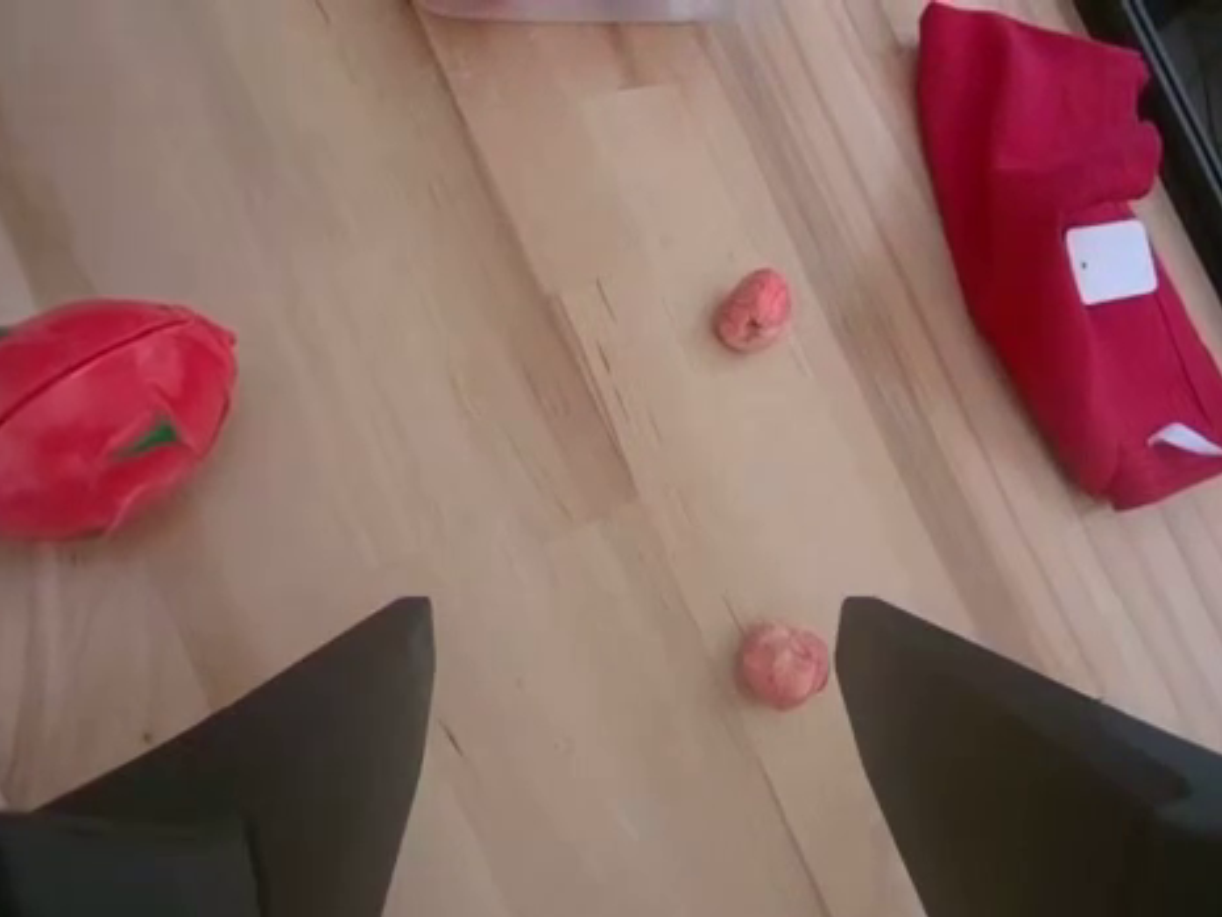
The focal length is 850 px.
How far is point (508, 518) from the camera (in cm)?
25.6
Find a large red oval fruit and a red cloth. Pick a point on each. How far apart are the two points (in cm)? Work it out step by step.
Large red oval fruit: pixel (77, 419), depth ≈ 17.1 cm
Red cloth: pixel (1039, 143), depth ≈ 35.2 cm
Difference in the image plane ≈ 32.3 cm
Depth difference = 35.2 − 17.1 = 18.1 cm
Total distance = √(difference in the image plane² + depth difference²) = √(32.3² + 18.1²) = 37.0 cm
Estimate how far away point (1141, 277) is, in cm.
39.9
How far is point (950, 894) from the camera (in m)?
0.084
